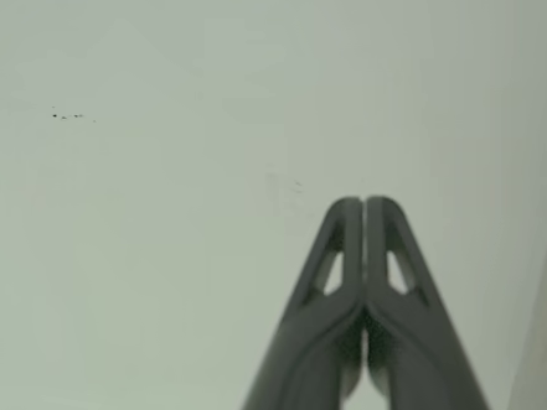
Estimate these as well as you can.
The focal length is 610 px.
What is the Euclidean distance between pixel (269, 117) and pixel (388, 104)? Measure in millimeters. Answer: 127mm
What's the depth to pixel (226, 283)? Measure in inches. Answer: 32.1in
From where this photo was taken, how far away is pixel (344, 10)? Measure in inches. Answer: 22.1in
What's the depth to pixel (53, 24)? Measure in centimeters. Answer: 62.4cm
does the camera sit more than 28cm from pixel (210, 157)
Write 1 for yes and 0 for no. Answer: 1
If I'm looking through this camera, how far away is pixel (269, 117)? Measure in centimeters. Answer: 64.8cm
